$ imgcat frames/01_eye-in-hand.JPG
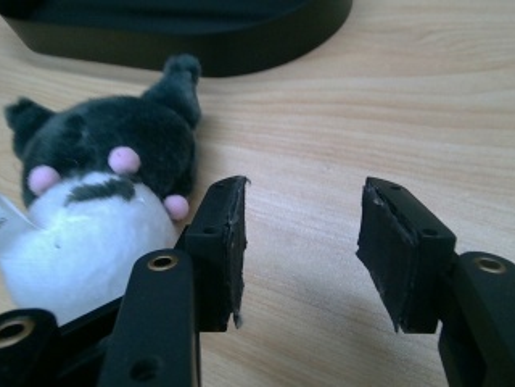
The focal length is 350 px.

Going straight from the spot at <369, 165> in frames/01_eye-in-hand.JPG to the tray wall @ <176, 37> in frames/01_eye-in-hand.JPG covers 132 millimetres.
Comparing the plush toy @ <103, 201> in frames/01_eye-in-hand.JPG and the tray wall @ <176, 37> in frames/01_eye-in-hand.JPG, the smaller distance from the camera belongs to the plush toy.
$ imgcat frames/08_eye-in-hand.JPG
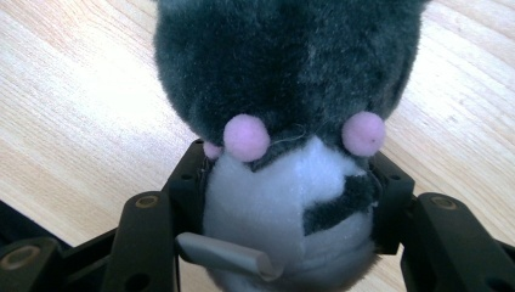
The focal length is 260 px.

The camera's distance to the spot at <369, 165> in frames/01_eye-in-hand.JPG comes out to 157 millimetres.
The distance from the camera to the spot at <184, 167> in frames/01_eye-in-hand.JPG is 149 millimetres.
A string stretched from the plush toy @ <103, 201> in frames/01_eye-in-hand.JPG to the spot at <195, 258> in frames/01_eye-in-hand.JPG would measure 57 millimetres.
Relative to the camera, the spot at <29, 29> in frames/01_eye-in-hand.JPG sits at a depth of 263 millimetres.
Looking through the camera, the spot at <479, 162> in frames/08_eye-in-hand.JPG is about 135 millimetres away.
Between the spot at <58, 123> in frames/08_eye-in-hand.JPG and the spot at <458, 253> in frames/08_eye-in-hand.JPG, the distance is 176 millimetres.
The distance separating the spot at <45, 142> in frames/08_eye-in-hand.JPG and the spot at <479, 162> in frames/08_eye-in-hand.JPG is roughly 232 millimetres.
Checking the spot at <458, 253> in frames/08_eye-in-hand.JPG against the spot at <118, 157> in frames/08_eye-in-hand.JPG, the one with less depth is the spot at <458, 253> in frames/08_eye-in-hand.JPG.
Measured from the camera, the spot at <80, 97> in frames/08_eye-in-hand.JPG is 140 millimetres away.
